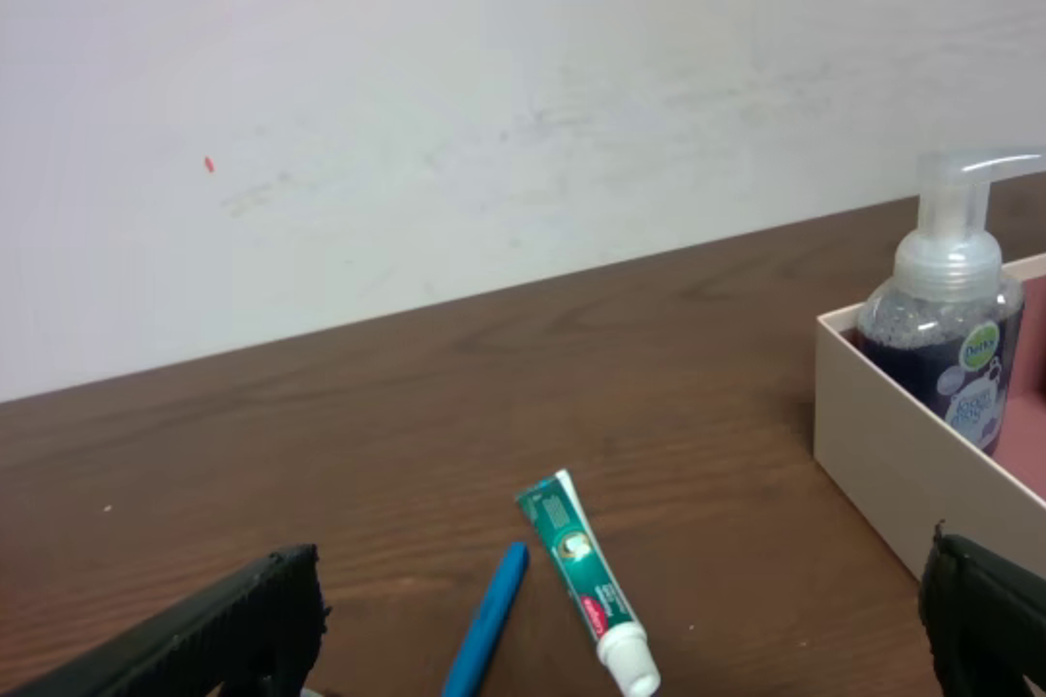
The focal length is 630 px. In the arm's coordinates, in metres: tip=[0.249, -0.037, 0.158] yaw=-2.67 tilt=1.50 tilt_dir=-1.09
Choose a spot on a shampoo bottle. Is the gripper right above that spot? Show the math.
Shampoo bottle: pixel (942, 312)
Where the gripper would land: below the picture
Offset right in the picture ≈ 0.135 m
Offset up in the picture ≈ 0.172 m
Picture right, in the arm's axes = (cos(yaw), sin(yaw)) = (cos(-2.67), sin(-2.67)) = (-0.891, -0.454)
Picture up, in the arm's axes = (-sin(yaw), cos(yaw)) = (0.454, -0.891)
Move = offset right × picture right + offset up × picture up = 0.135 × (-0.891, -0.454) + 0.172 × (0.454, -0.891) = (-0.042, -0.215) m
Target = tip + move = (0.249, -0.037) + (-0.042, -0.215) = (0.207, -0.252) m
Distance to move = √((-0.042)² + (-0.215)²) = 0.219 m
Lined up (within 0.02 m)? 0.219 ≥ 0.02, so no
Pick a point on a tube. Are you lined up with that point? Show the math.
Tube: pixel (551, 504)
Where the gripper would land: below the picture
Offset right in the picture ≈ -0.052 m
Offset up in the picture ≈ 0.185 m
Picture right, in the arm's axes = (cos(yaw), sin(yaw)) = (cos(-2.67), sin(-2.67)) = (-0.891, -0.454)
Picture up, in the arm's axes = (-sin(yaw), cos(yaw)) = (0.454, -0.891)
Move = offset right × picture right + offset up × picture up = -0.052 × (-0.891, -0.454) + 0.185 × (0.454, -0.891) = (0.130, -0.141) m
Target = tip + move = (0.249, -0.037) + (0.130, -0.141) = (0.379, -0.178) m
Distance to move = √(0.130² + (-0.141)²) = 0.192 m
Lined up (within 0.02 m)? 0.192 ≥ 0.02, so no
